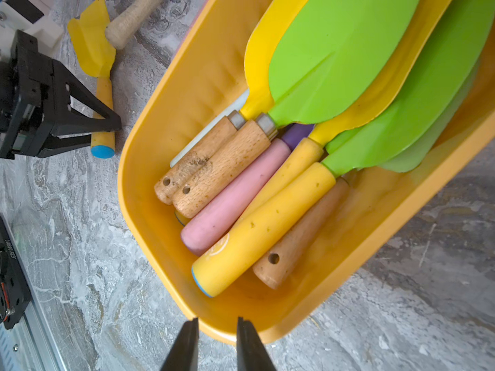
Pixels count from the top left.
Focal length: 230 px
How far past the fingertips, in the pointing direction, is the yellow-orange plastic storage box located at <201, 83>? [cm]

approximately 14.1 centimetres

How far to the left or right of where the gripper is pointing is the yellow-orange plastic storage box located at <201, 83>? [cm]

left by 1.6 centimetres

